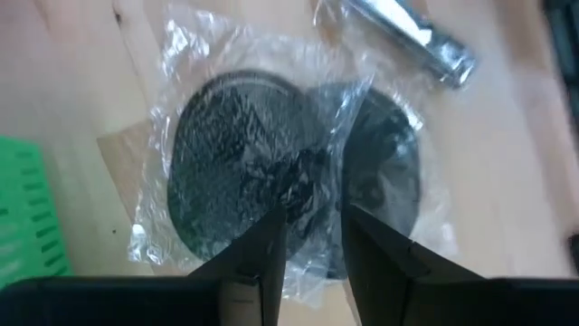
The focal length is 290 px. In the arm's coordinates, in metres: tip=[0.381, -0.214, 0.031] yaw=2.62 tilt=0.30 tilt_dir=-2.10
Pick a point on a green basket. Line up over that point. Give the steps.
Green basket: pixel (33, 256)
Where the gripper would land: (311, 201)
Error right in the picture ≈ -0.119 m
Error up in the picture ≈ -0.019 m
Picture right, in the arm's axes = (cos(yaw), sin(yaw)) = (cos(2.62), sin(2.62)) = (-0.867, 0.498)
Picture up, in the arm's axes = (-sin(yaw), cos(yaw)) = (-0.498, -0.867)
Move = error right × picture right + error up × picture up = -0.119 × (-0.867, 0.498) + (-0.019) × (-0.498, -0.867) = (0.113, -0.043) m
Goal = tip + move = (0.381, -0.214) + (0.113, -0.043) = (0.494, -0.257) m
Distance to move = √(0.113² + (-0.043)²) = 0.121 m
Lined up already (within 0.02 m)? 0.121 ≥ 0.02, so no
